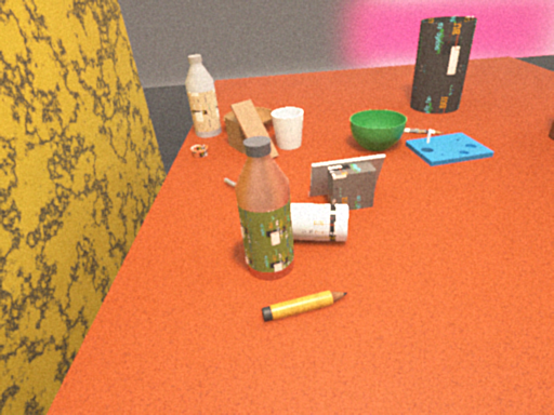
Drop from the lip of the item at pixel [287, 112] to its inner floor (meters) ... 0.071
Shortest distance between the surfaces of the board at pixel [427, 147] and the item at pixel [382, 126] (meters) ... 0.018
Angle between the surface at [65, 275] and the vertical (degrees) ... 0
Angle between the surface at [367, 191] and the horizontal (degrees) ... 90
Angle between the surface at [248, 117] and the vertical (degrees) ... 44
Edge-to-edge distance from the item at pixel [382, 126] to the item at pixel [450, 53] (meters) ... 0.191
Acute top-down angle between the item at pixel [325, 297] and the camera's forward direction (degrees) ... 78
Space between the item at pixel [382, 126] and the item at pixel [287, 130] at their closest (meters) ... 0.101
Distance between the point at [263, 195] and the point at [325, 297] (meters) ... 0.140
